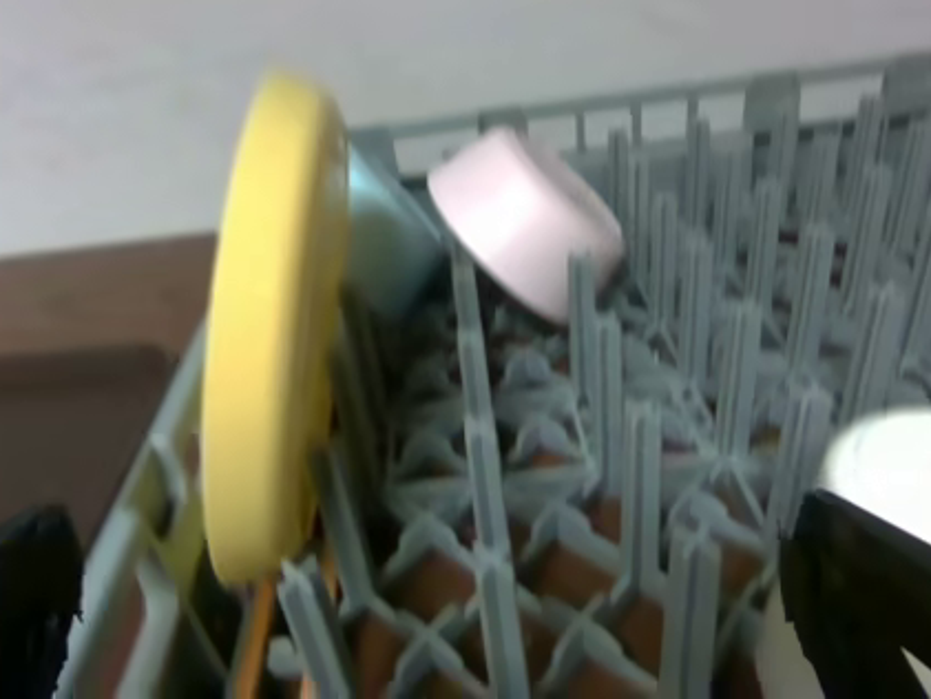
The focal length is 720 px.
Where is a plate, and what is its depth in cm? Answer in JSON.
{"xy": [273, 324], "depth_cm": 18.4}
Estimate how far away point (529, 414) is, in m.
0.353
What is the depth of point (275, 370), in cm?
18.5
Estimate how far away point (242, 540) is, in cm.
20.1
